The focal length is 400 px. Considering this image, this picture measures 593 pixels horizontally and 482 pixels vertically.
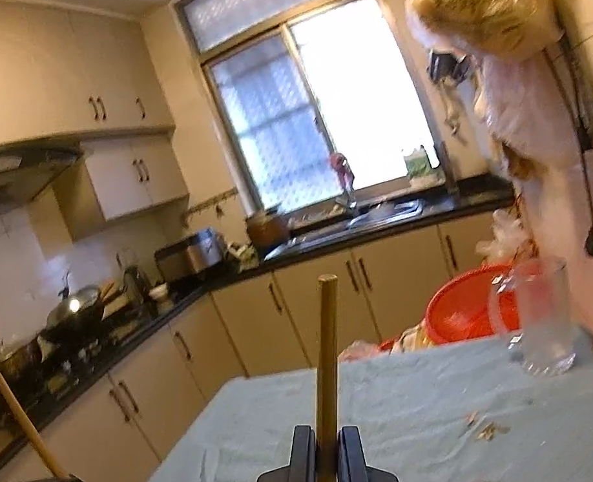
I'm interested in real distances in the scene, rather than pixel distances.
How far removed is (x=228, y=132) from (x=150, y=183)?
57.8 centimetres

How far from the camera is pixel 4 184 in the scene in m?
1.208

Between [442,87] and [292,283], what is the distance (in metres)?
1.218

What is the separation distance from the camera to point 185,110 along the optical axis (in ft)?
7.636

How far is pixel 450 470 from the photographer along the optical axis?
359mm

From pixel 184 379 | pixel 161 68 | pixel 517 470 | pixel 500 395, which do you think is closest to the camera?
pixel 517 470

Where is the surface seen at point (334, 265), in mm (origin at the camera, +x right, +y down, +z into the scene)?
(159, 102, 1669)

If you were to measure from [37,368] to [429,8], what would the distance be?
4.898 ft

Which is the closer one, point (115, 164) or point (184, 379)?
point (184, 379)

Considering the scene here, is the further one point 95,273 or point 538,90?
point 95,273

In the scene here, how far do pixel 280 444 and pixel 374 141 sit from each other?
6.194 feet

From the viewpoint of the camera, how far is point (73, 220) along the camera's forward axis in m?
1.791

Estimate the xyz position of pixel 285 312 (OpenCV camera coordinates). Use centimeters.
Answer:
(-5.2, 32.5, 179.2)

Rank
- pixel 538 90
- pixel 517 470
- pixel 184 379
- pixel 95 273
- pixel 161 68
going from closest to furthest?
1. pixel 517 470
2. pixel 538 90
3. pixel 184 379
4. pixel 95 273
5. pixel 161 68

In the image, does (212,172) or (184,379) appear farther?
(212,172)

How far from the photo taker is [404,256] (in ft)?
5.135

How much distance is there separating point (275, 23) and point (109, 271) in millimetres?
1715

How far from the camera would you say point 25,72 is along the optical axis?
132.8cm

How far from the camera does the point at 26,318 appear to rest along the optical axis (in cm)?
145.4

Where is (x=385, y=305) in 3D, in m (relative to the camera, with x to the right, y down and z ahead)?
(0.380, 0.267, 1.638)

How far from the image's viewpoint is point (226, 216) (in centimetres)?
238.4

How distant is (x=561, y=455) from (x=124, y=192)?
203.1 centimetres

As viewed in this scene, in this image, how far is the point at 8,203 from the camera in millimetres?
1482
